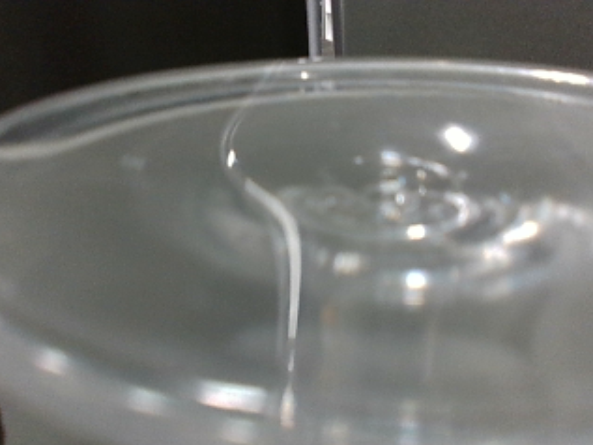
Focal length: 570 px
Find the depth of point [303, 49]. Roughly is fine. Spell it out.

seventy centimetres

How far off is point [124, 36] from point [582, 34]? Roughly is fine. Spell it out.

forty-six centimetres

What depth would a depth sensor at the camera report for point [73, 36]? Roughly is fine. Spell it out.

sixty-one centimetres

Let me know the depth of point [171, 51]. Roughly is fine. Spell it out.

sixty-five centimetres

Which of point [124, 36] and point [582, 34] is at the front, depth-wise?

point [582, 34]

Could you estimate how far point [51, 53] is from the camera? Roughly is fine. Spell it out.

sixty-two centimetres

